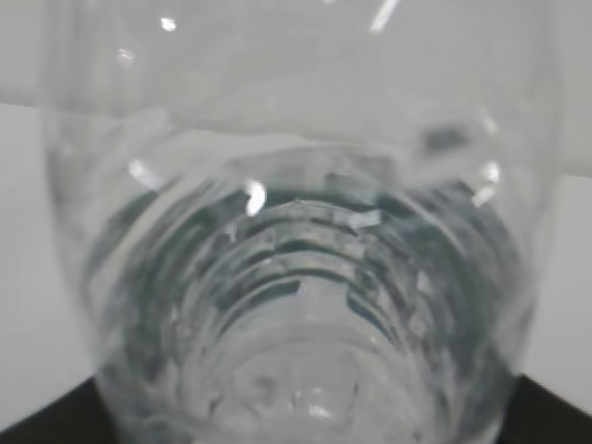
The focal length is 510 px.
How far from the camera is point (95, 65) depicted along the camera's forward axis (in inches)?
15.44

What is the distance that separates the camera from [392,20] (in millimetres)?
338

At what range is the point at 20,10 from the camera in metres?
0.476

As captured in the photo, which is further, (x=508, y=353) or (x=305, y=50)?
(x=305, y=50)

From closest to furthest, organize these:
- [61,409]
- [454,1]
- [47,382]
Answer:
[61,409] < [47,382] < [454,1]

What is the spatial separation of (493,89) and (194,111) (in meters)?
0.224

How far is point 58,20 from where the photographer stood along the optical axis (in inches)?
15.09

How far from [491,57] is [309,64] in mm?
126

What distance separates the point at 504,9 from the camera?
0.328 metres

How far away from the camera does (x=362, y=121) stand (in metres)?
0.381

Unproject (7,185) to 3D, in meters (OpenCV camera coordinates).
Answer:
(-0.225, -0.029, 0.405)

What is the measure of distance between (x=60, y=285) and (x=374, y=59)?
25.2 centimetres

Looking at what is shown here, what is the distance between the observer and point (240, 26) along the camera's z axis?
356 mm

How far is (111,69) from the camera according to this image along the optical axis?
1.284 feet

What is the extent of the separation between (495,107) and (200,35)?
221 millimetres

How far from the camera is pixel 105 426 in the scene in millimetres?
69

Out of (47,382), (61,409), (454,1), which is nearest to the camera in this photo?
(61,409)

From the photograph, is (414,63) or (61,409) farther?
(414,63)

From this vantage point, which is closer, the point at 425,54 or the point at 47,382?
the point at 47,382

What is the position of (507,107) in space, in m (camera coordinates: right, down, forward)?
(0.156, -0.085, 0.371)

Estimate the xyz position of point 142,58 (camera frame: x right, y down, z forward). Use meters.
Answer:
(-0.115, -0.123, 0.381)
